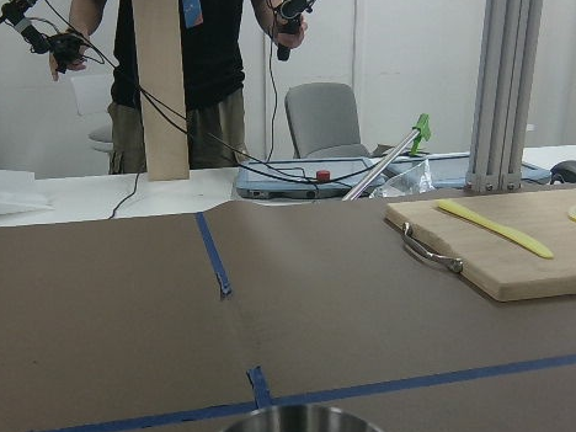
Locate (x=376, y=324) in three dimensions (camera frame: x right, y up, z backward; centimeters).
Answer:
(6.7, -8.3, -44.0)

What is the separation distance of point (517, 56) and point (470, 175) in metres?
0.16

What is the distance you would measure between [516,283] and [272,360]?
215mm

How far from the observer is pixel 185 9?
148.5 centimetres

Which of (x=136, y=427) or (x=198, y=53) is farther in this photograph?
(x=198, y=53)

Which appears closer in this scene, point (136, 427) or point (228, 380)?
point (136, 427)

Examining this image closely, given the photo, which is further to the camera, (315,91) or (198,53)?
(315,91)

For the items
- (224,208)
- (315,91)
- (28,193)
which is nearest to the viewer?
(224,208)

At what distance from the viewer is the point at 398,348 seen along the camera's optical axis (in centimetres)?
40.6

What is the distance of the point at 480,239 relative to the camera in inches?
22.26

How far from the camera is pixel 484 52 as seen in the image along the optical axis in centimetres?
72.6

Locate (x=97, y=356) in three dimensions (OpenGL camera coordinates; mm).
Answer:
(-134, -99, -396)

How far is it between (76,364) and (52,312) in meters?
0.09

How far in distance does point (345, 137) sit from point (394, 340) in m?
1.90

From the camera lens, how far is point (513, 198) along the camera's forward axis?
701 mm

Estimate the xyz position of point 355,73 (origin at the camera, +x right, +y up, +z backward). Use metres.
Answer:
(0.300, 0.640, -2.610)

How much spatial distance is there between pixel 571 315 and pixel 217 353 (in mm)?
275

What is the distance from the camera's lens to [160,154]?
1.27 meters

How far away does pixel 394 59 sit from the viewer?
263.2cm

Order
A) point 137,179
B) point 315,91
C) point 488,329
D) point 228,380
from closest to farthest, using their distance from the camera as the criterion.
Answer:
point 228,380
point 488,329
point 137,179
point 315,91

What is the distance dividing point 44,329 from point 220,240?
0.733 ft

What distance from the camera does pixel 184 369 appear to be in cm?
38.1

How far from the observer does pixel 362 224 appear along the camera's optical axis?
0.66m
